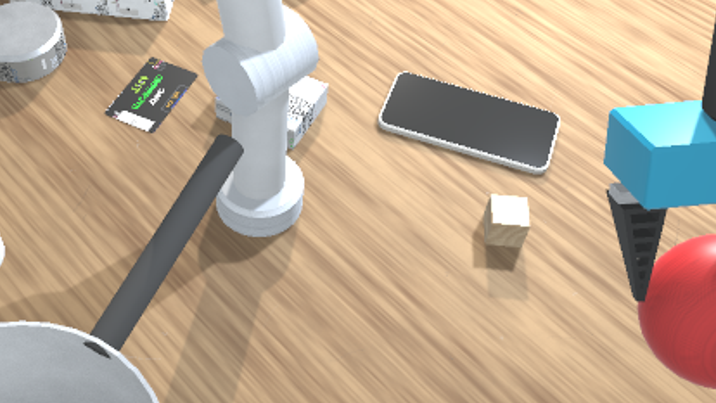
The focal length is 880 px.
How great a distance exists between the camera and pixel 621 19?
3.095 ft

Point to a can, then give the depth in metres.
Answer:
[19,42], 0.802 metres

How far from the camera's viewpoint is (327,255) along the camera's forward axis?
73.2 cm

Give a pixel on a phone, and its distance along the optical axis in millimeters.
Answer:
(471, 121), 827 millimeters

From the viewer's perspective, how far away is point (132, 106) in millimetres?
812

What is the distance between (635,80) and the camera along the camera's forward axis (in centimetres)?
89.0

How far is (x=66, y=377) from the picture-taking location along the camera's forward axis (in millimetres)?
592

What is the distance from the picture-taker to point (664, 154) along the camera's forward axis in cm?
39.0

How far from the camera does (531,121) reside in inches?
32.80
